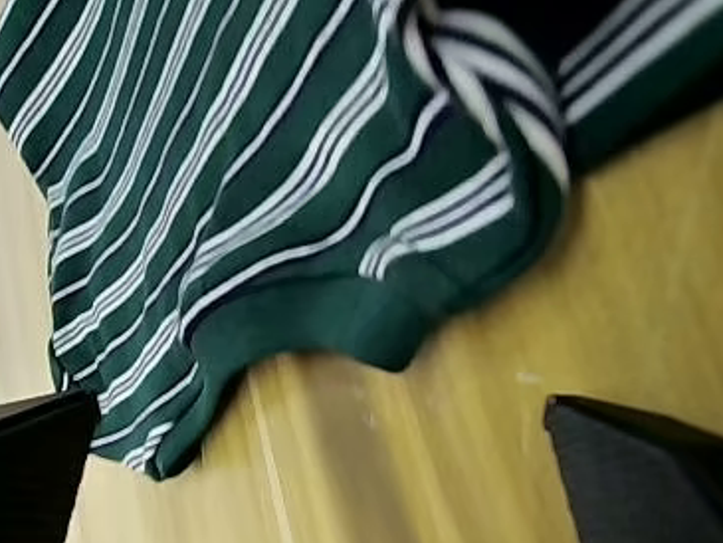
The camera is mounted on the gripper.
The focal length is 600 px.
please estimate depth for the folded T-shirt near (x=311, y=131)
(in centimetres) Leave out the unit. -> 14.1
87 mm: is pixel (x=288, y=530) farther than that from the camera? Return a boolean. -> True
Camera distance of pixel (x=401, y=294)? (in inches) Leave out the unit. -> 4.8
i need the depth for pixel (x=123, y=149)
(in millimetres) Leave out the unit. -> 235
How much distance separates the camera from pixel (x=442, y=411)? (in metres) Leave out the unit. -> 0.118
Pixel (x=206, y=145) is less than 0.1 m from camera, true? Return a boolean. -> False
